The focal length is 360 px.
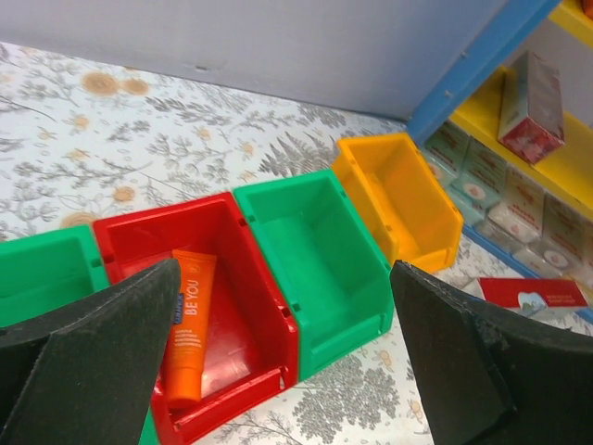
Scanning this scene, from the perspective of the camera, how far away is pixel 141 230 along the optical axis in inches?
11.91

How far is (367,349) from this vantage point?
1.300 ft

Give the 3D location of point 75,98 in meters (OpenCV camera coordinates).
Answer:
(-0.249, -0.148, 0.420)

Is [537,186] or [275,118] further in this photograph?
[537,186]

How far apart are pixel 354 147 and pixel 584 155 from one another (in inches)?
13.11

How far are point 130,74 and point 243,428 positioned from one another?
1.425 feet

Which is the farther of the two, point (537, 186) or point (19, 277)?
point (537, 186)

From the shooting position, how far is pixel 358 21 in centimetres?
49.0

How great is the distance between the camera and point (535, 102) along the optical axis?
1.373 ft

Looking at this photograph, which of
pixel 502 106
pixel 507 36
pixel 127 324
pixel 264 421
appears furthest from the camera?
pixel 502 106

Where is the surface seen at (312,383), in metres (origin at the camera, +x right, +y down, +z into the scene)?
(0.023, 0.155, 0.357)

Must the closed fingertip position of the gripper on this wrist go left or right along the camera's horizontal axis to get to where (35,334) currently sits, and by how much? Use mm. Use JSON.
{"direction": "left", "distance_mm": 50}

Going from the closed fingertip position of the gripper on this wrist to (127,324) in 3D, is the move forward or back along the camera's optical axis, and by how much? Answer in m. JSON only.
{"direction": "back", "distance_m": 0.047}

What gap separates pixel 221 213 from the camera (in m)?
0.34

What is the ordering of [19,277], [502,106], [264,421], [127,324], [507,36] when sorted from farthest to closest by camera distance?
[502,106], [507,36], [264,421], [19,277], [127,324]

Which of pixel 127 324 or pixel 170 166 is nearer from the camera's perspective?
pixel 127 324

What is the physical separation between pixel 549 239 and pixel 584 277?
7.8 cm

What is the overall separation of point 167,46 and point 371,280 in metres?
0.40

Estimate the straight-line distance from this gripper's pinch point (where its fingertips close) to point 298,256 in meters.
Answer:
0.27

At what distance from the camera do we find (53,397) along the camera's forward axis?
7.0 cm

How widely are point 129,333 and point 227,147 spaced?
1.263 ft

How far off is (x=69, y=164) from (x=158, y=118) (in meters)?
0.12

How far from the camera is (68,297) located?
12.33 inches

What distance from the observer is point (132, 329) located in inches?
4.15

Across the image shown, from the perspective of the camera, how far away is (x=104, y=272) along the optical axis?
0.26m

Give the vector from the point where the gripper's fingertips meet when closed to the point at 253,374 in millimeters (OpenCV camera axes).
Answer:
(-29, 107, 158)

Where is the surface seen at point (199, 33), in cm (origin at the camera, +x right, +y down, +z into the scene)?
(-11.7, -25.0, 47.0)
